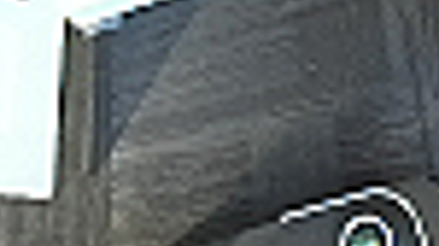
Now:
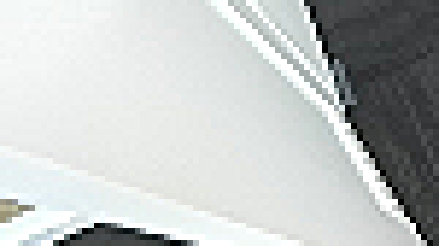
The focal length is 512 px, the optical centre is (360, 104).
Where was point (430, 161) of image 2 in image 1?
out of view
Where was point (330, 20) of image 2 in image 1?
out of view
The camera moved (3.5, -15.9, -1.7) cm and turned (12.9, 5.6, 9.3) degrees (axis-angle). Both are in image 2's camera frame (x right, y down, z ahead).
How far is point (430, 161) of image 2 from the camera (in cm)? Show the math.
In image 1: out of view, so can't triangulate
Depth ~ 87.6 cm
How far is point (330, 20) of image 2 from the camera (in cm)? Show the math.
In image 1: out of view, so can't triangulate
Depth ~ 105.8 cm
